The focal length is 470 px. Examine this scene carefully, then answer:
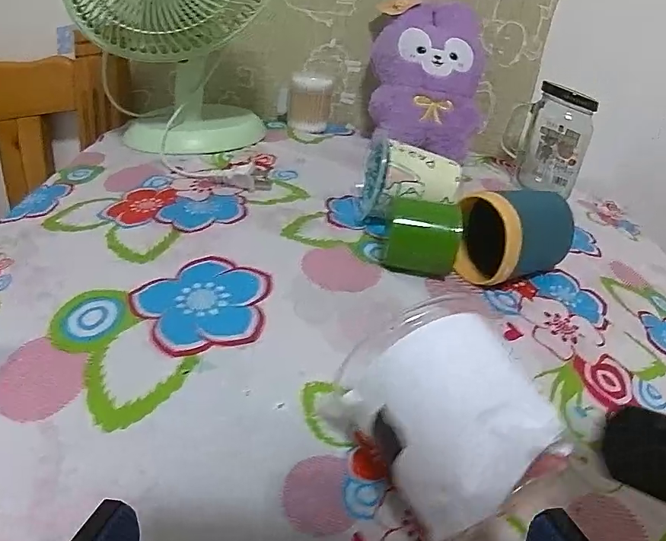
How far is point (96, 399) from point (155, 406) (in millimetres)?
31

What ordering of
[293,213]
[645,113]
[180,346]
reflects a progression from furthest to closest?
[645,113] → [293,213] → [180,346]

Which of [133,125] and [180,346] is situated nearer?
[180,346]

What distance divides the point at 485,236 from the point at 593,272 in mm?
128

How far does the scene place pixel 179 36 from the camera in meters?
0.397

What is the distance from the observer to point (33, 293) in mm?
258

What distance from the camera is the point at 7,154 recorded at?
604mm

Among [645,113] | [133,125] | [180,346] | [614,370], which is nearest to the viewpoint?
[180,346]

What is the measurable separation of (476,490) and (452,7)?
0.591 m

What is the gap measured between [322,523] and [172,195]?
31.4 centimetres

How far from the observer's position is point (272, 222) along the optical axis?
364 millimetres

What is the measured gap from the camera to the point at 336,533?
6.22 inches

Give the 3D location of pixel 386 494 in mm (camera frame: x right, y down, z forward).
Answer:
(22, 91, 176)

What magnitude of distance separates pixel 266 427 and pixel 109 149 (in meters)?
0.431

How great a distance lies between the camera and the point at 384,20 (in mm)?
559

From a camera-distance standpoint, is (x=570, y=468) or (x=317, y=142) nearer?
(x=570, y=468)

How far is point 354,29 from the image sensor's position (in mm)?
571

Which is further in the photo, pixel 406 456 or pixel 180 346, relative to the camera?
pixel 180 346

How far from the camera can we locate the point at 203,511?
0.158m

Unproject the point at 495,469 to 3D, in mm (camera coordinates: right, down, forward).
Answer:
(51, 59, 128)

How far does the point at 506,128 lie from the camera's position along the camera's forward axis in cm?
63.1

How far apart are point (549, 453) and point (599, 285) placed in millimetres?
292

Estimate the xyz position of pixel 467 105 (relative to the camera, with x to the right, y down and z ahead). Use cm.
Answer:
(16.0, -20.6, 53.0)
